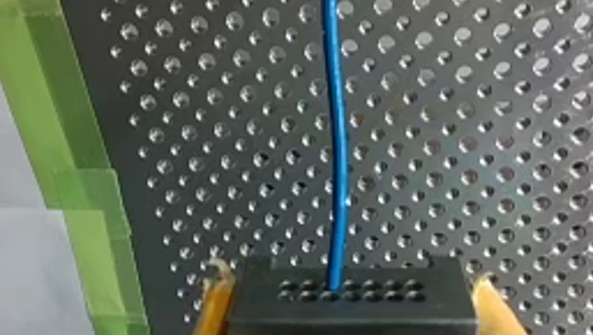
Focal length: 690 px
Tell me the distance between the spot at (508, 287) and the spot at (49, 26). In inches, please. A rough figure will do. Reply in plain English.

Between the spot at (508, 287) and the spot at (49, 26), the distance is 12 inches.

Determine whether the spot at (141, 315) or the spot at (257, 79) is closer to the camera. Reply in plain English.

The spot at (141, 315) and the spot at (257, 79) differ in depth, and the closer of them is the spot at (257, 79).

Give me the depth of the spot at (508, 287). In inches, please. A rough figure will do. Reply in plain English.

From the lens, the spot at (508, 287) is about 16 inches away.

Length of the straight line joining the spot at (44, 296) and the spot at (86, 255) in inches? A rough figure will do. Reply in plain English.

The spot at (86, 255) lies at a distance from the spot at (44, 296) of about 2 inches.

